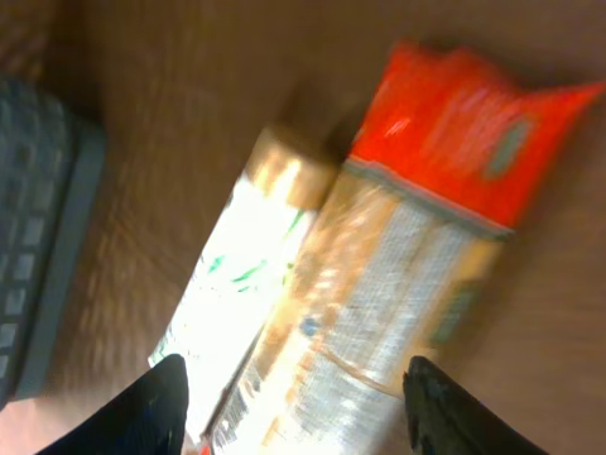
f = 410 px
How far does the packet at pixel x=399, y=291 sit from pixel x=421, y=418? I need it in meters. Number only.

0.092

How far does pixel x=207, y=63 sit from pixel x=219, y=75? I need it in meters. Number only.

0.021

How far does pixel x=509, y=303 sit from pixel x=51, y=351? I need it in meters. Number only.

0.457

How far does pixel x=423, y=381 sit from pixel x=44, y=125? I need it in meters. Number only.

0.398

